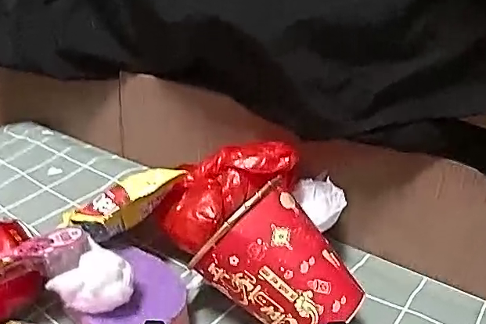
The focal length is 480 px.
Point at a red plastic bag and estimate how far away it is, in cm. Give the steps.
Position in the image: (213, 189)
Edge pixels: (162, 227), (287, 144)
Apparent size = √((287 − 162)² + (227 − 144)²) = 150 px
Physical size ≈ 10.5 cm
Distance from the camera = focal length × physical size / apparent size = 480 × 10.5 / 150 = 33.6 cm
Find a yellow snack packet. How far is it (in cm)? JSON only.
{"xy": [126, 203], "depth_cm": 31.0}
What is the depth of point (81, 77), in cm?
47.7
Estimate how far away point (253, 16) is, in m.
0.30
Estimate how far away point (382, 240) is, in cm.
35.4
